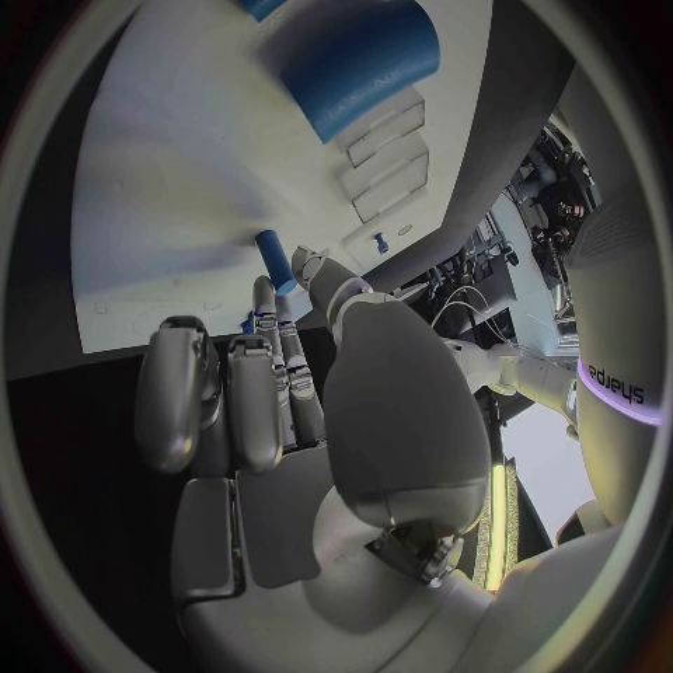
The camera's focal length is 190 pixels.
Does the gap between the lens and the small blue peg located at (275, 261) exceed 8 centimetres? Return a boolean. True
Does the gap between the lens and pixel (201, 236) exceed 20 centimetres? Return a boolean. False
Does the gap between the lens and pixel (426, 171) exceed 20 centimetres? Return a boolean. False
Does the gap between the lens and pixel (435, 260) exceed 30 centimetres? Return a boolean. True
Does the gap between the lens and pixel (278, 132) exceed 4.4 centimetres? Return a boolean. True
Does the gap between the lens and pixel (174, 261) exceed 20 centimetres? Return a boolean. False
